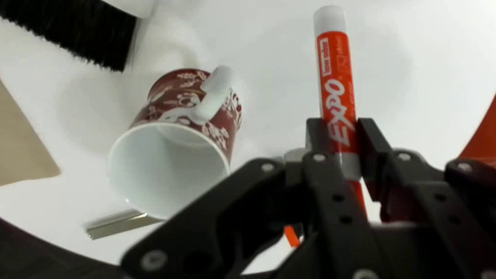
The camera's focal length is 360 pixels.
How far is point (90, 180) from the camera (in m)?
0.385
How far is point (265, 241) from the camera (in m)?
0.120
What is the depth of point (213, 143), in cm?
25.1
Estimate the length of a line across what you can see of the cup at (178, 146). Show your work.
Physical size ≈ 12.9 cm
Opposite edges: (137, 209), (230, 69)
Size in the image = √((230 − 137)² + (209 − 69)²) = 168 px
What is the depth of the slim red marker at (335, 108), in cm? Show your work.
Physical size ≈ 1.6 cm
Opposite edges: (320, 110), (354, 107)
Size in the image = √((354 − 320)² + (110 − 107)²) = 34 px
Distance = focal length × physical size ÷ size in the image = 360 × 1.6 ÷ 34 = 16.9 cm
